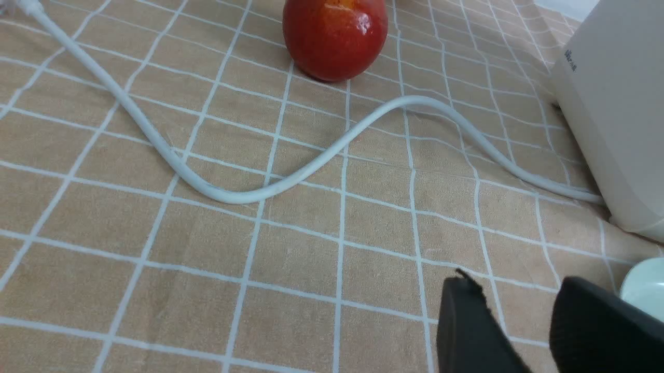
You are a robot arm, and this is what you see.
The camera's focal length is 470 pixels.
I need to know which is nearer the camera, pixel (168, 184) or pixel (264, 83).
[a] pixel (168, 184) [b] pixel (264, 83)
a
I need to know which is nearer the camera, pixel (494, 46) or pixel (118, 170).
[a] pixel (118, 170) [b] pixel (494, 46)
a
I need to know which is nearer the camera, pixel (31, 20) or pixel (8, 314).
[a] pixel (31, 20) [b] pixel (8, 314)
b
